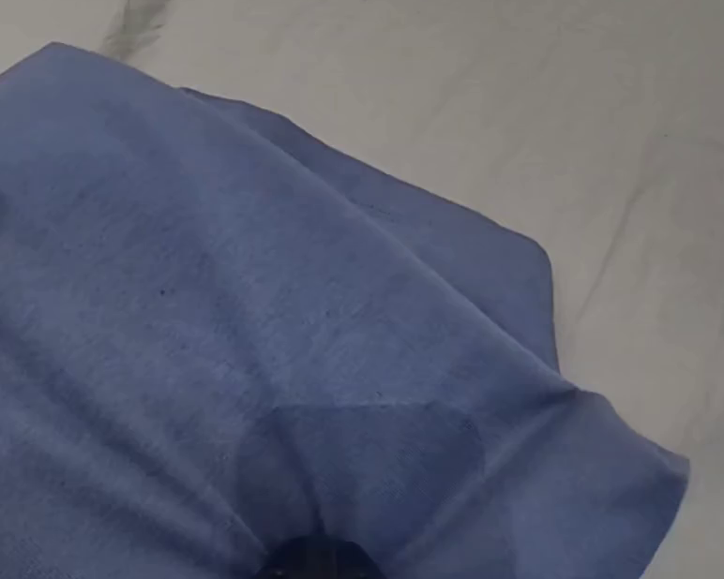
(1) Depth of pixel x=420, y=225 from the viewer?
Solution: Somewhere near 153 millimetres.
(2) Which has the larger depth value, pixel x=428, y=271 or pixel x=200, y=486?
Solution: Pixel x=428, y=271, it's more distant.
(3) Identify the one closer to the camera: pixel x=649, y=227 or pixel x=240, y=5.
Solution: Pretty sure it's pixel x=649, y=227.
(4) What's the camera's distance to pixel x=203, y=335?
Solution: Close to 125 millimetres.
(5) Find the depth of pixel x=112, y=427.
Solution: Pixel x=112, y=427 sits about 112 millimetres away.
